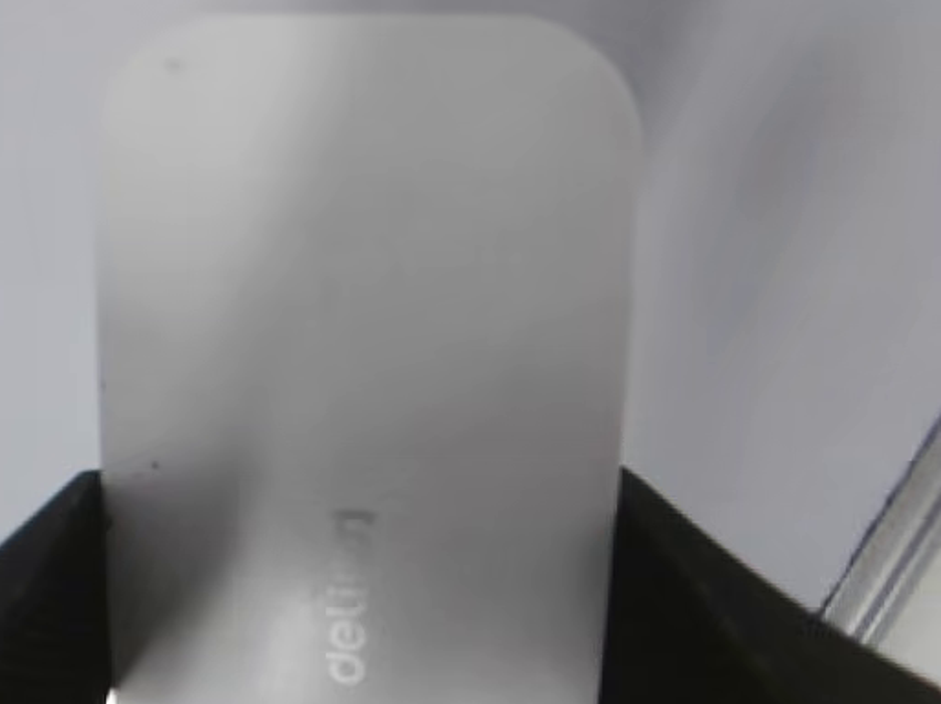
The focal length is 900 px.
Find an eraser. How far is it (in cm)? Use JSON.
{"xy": [363, 392], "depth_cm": 10.6}
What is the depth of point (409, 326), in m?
0.105
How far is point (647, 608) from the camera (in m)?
0.092
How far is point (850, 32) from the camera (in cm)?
21.2
